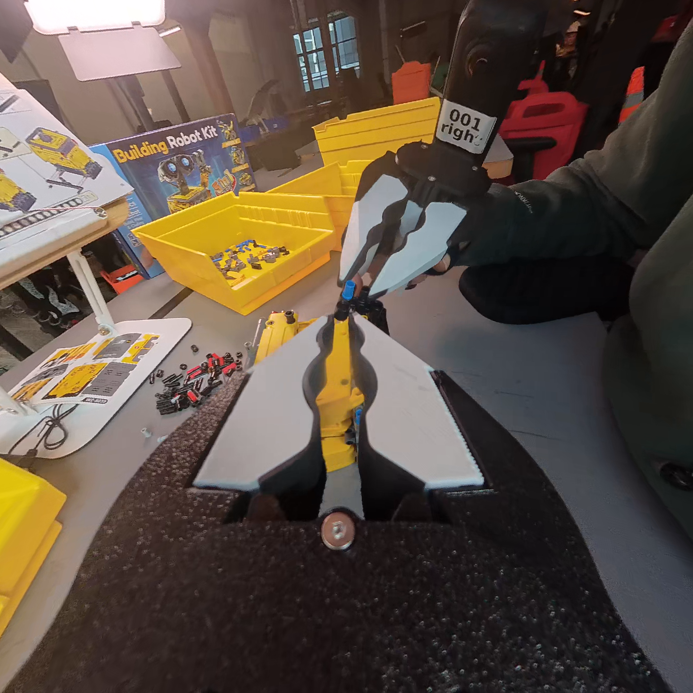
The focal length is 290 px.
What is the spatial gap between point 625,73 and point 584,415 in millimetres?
1160

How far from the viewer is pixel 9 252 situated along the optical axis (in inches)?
9.93

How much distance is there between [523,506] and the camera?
2.35 inches

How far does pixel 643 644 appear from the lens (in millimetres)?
138

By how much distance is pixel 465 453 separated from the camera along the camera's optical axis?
70mm

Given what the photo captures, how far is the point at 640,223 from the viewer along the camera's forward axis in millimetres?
312

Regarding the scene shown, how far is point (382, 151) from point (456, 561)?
31.74 inches

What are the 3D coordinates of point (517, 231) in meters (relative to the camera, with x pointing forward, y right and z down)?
(0.323, 0.190, -0.127)

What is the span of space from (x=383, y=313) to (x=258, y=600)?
0.157m

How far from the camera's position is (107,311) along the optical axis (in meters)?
0.403

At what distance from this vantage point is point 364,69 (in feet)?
14.228

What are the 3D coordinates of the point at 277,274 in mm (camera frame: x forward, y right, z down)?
(420, -99, -103)

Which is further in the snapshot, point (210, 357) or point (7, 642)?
point (210, 357)

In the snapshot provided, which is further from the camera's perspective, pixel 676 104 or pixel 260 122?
pixel 260 122

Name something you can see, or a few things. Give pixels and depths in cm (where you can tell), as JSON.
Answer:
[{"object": "small black connector", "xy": [352, 305]}, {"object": "yellow model", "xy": [337, 393], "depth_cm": 18.1}, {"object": "worktop", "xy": [487, 356], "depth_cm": 28.7}]

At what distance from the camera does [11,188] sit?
0.282 m

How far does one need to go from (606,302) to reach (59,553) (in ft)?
1.748

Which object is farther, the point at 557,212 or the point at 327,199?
the point at 327,199
